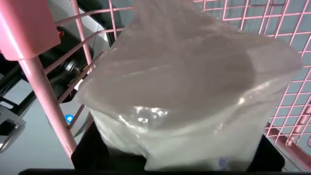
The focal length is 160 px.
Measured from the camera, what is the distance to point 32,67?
0.324 ft

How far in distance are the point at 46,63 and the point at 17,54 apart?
649 millimetres

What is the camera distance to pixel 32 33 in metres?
0.095

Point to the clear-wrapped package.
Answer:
[194,97]

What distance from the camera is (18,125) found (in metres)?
0.509

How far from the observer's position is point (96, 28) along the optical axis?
1.779ft

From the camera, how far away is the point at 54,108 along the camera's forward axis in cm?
11.7

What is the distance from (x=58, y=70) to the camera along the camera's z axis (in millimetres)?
653

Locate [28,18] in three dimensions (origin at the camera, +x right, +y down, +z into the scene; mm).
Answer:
(-73, -40, 93)

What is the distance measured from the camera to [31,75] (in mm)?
101

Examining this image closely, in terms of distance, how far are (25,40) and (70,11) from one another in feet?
1.735

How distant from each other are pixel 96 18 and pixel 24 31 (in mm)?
511

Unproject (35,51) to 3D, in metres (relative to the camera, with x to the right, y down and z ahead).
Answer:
(-0.071, -0.022, 0.096)

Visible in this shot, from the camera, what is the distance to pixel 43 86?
0.107 meters
